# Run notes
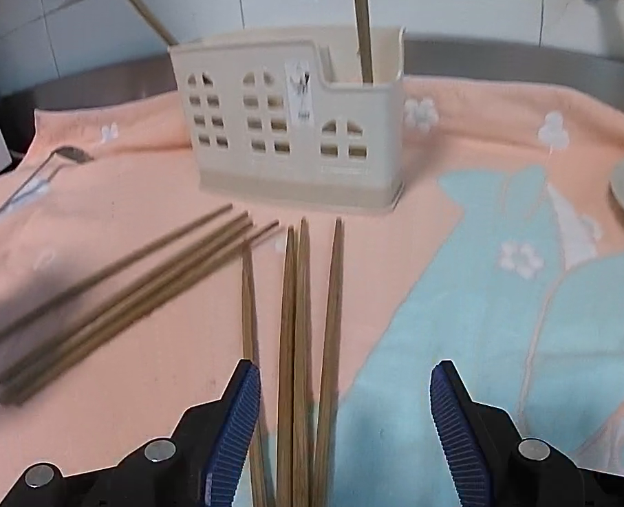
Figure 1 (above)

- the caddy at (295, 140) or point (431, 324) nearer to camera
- Point (431, 324)
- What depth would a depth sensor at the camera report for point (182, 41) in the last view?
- Around 464 millimetres
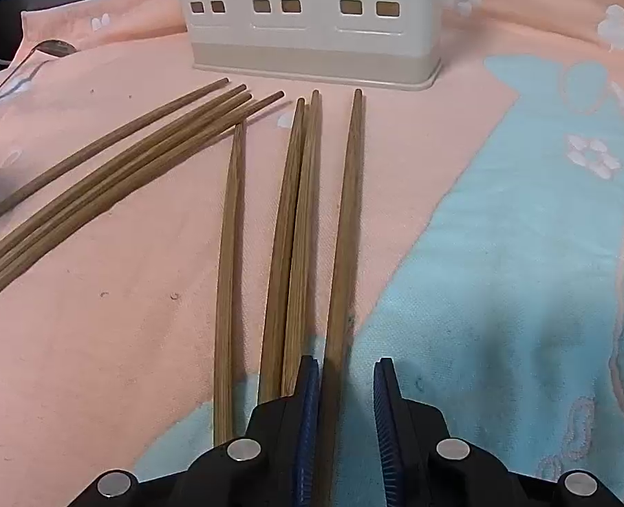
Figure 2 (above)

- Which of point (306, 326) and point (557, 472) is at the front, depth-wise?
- Point (557, 472)
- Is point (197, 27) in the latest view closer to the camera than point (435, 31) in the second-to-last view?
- Yes
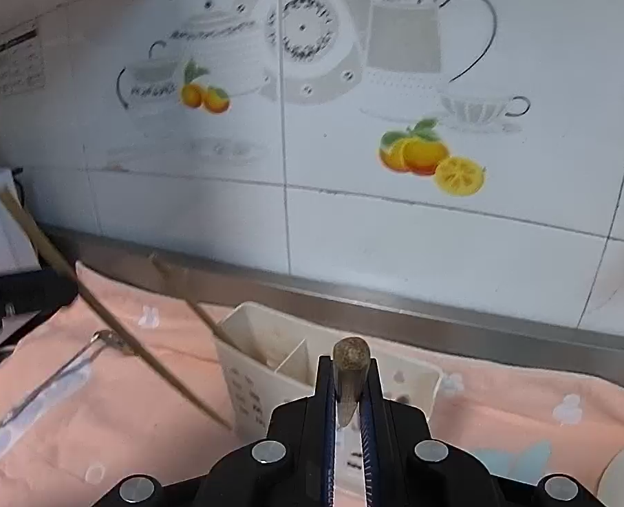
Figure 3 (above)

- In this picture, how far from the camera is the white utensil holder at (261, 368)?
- Around 328 millimetres
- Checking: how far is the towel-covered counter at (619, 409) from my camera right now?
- Around 348 millimetres
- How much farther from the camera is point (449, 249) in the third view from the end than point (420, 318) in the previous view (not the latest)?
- 154 millimetres
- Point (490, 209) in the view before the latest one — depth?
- Around 172 millimetres
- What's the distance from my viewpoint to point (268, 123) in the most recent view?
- Around 412 millimetres
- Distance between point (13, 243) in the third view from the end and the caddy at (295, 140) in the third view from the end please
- Around 316 millimetres
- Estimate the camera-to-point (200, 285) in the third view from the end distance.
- Around 291 millimetres
